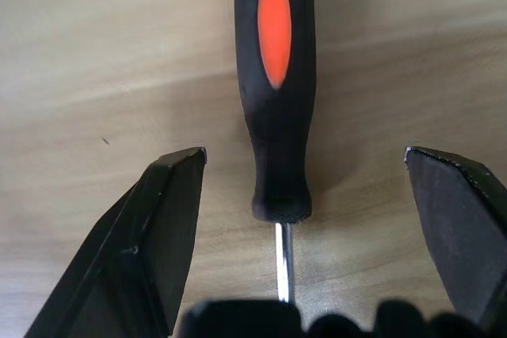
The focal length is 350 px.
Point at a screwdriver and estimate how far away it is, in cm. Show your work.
Location: (273, 75)
Edges: (245, 115), (312, 112)
Size in pixels = sqrt((312 - 245)^2 + (115 - 112)^2) = 67 px
Physical size ≈ 2.1 cm
Depth = focal length * physical size / size in pixels = 350 * 2.1 / 67 = 11.0 cm
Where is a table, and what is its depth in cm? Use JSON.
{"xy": [105, 49], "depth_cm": 14.1}
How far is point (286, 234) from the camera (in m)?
0.114
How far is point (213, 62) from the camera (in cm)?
13.3
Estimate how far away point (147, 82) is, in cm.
13.8
